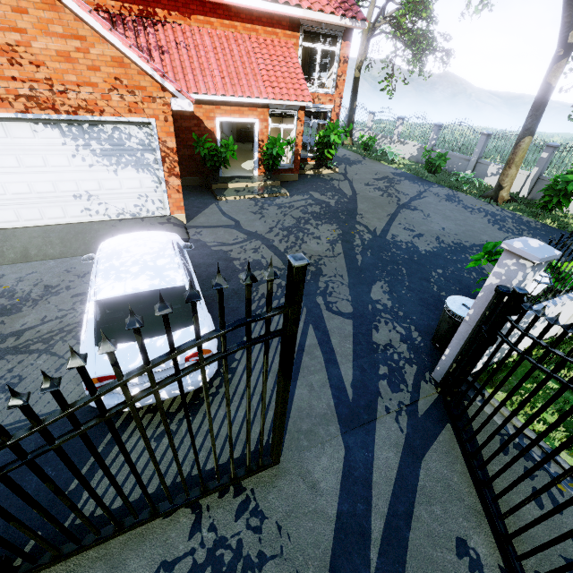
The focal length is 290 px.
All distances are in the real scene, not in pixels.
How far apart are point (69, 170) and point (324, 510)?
29.4 ft

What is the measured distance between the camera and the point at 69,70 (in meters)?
6.17

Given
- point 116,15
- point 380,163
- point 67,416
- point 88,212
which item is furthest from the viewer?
point 380,163

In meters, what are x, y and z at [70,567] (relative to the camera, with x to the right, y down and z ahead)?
(-2.06, 2.67, 2.72)

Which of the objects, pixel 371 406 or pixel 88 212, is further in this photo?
pixel 88 212

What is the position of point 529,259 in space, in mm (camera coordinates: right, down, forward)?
(2752, -309, 3244)

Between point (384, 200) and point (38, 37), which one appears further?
point (384, 200)

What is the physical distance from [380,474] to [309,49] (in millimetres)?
20590

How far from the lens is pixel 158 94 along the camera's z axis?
7.01m

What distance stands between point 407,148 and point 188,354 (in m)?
22.0

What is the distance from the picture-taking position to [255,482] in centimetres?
341

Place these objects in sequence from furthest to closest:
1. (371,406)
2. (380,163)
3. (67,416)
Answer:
(380,163)
(371,406)
(67,416)

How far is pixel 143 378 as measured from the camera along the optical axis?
3.50 meters

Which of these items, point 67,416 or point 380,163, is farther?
point 380,163

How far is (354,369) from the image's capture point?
489 cm

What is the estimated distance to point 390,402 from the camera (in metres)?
4.43

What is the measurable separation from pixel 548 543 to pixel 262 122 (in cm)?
1354

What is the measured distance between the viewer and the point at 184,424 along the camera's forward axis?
3.90 metres

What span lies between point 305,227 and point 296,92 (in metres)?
6.51

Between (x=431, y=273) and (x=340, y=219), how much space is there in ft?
12.8

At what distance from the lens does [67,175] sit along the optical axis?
285 inches

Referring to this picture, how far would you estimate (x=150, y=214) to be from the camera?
28.1ft

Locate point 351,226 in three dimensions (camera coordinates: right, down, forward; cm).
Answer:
(226, -211, 998)
